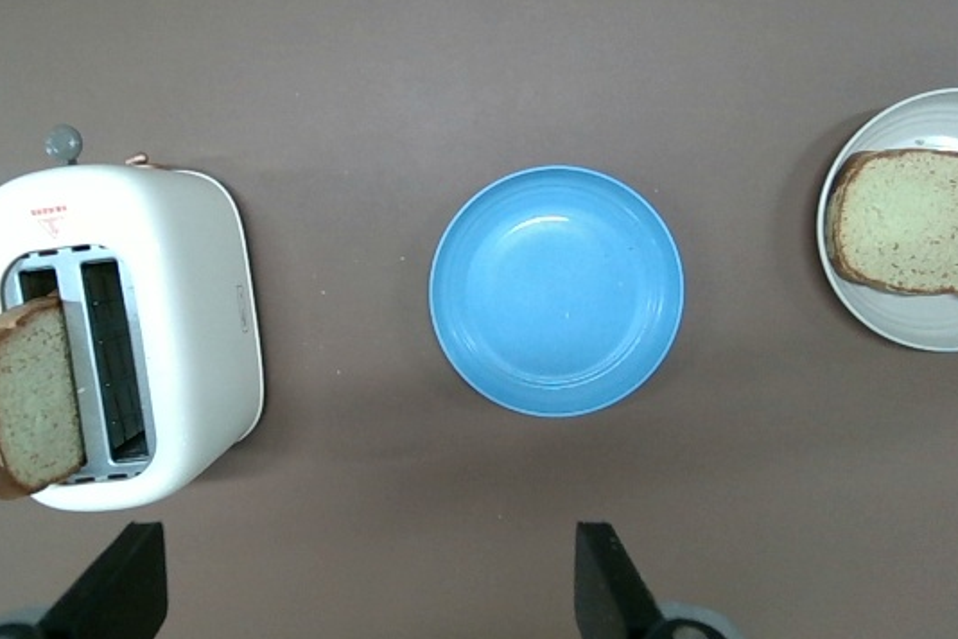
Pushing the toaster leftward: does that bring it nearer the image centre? no
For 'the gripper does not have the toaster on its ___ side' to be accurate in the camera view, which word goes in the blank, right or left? right
